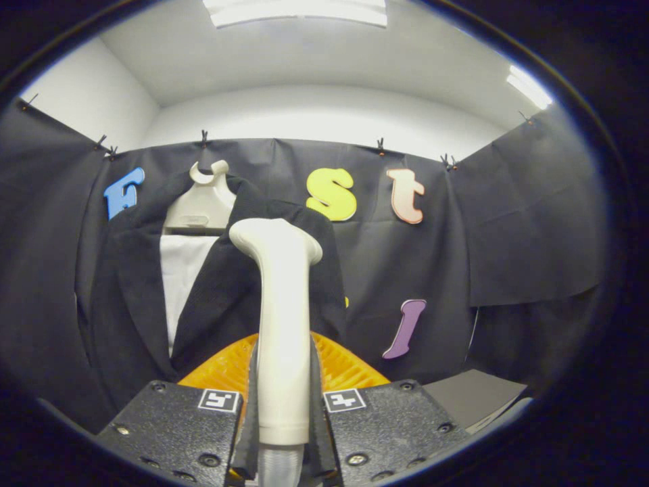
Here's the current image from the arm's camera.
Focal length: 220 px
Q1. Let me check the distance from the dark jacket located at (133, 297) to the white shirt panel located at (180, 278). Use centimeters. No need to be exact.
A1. Looks like 8 centimeters.

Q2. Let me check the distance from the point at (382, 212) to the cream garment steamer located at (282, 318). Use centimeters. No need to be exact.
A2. Looks like 78 centimeters.

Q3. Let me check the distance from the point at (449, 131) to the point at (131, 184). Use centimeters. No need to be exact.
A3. Looks like 180 centimeters.

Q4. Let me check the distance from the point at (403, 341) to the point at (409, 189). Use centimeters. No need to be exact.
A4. Looks like 72 centimeters.

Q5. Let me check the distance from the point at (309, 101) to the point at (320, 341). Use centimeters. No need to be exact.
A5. Looks like 151 centimeters.

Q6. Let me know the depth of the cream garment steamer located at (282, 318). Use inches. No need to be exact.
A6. Estimated at 4 inches.

